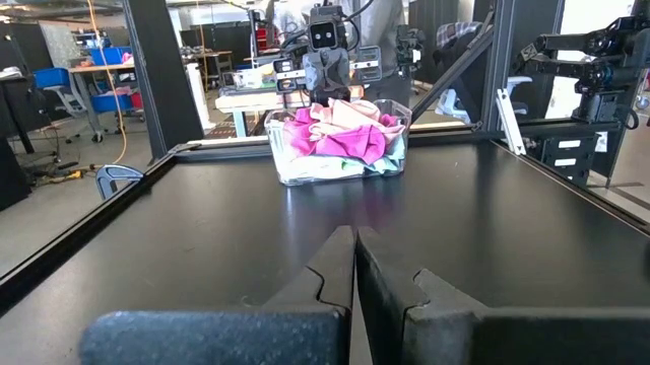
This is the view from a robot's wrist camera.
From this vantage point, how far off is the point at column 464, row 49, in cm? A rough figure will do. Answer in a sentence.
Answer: I'd say 204 cm.
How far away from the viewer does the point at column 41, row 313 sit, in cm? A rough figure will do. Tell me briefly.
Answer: Maybe 34 cm.
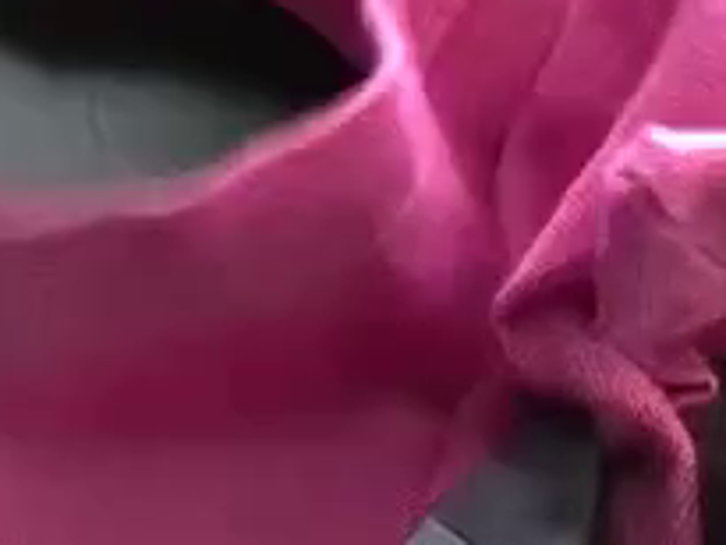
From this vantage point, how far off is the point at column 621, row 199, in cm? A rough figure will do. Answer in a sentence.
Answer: I'd say 9 cm.
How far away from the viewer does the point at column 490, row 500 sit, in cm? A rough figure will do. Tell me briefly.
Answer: Maybe 8 cm.
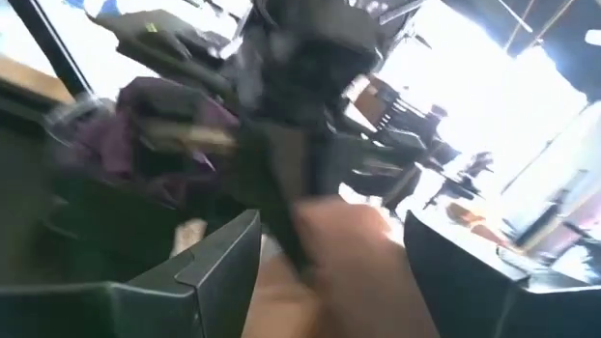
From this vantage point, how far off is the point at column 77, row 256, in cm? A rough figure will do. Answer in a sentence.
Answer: I'd say 29 cm.
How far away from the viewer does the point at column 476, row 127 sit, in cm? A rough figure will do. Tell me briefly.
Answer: Maybe 356 cm.
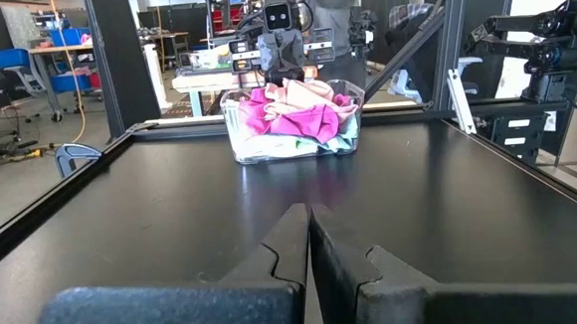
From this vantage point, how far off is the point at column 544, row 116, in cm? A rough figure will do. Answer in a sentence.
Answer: I'd say 72 cm.
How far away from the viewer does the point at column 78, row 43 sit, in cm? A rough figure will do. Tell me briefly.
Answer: Maybe 429 cm.
